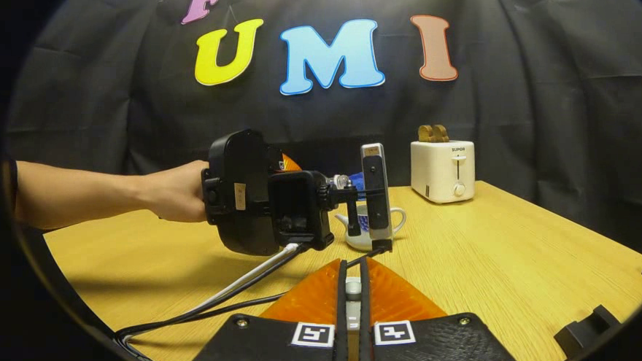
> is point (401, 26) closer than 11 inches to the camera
No.
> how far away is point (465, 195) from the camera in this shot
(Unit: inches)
Approx. 18.9 inches.
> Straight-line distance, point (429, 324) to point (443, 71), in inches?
Approx. 32.9 inches.
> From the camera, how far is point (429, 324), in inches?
Approx. 2.5 inches.
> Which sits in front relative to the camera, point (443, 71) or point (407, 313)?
Point (407, 313).
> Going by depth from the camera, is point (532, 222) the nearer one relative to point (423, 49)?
Yes.
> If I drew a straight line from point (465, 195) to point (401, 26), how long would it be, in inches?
Approx. 26.8 inches.
